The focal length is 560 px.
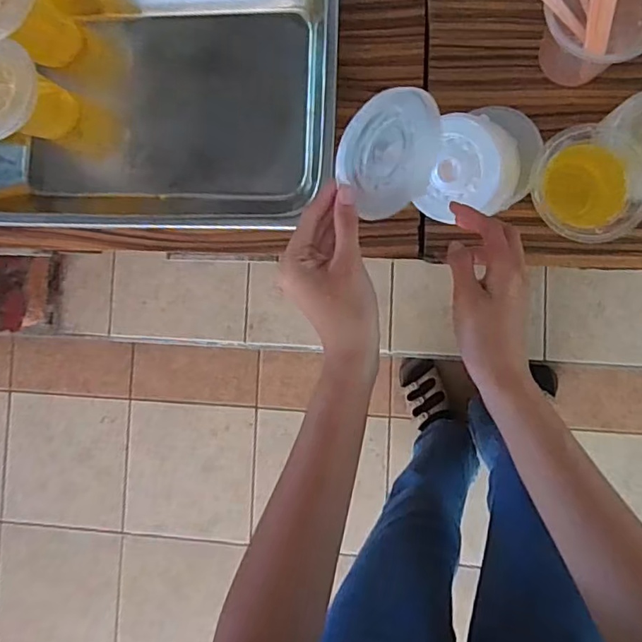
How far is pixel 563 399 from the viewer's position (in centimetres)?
116.5

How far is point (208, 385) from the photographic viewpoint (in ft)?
4.215

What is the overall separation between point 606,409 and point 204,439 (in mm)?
858

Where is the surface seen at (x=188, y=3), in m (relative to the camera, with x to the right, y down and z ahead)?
(-0.131, -0.316, 0.524)

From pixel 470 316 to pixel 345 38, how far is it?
0.313 metres

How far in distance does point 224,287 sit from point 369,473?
495mm

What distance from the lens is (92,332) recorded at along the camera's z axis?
124.8 cm

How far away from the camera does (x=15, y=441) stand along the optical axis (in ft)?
4.548

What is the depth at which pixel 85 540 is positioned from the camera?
1397 millimetres

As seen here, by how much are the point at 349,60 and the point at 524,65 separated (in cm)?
16.8

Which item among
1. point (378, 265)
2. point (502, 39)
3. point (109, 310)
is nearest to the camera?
point (502, 39)

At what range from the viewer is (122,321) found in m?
1.227

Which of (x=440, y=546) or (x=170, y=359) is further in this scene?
(x=170, y=359)

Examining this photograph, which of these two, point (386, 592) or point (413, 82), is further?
point (386, 592)

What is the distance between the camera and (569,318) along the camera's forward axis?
1051 mm

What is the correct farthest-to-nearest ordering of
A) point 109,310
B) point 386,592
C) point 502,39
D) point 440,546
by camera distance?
point 109,310 > point 440,546 > point 386,592 > point 502,39

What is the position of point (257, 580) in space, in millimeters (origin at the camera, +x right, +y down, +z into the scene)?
(-36, 155, 384)

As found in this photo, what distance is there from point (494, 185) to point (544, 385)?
2.699 ft

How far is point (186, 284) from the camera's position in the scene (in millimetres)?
1179

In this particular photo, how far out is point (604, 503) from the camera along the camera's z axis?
352mm

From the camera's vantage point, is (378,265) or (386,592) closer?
(386,592)

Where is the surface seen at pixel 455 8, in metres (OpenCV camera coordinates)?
(0.131, -0.304, 0.491)

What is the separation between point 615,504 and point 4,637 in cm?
145.6
